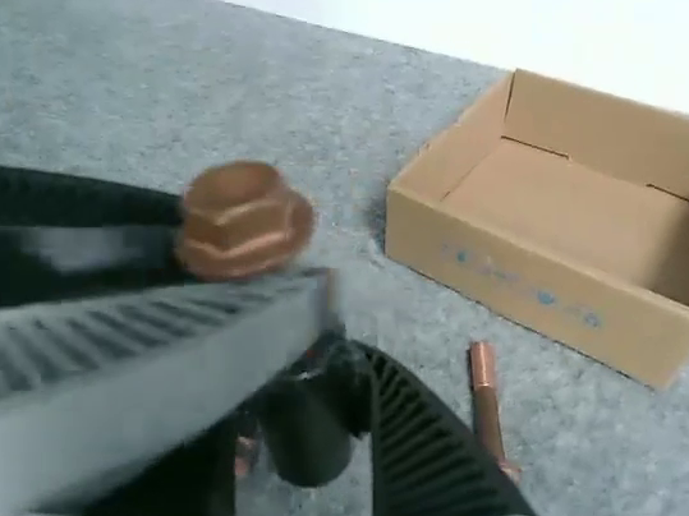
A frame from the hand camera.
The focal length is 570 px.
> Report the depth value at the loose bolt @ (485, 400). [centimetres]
26.6cm.
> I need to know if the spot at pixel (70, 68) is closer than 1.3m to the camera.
Yes.
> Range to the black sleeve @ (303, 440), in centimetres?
11.6cm.
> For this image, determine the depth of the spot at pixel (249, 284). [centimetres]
10.3cm.
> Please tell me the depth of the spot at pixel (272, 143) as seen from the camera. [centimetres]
42.6cm.
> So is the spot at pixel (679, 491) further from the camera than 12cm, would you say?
Yes.
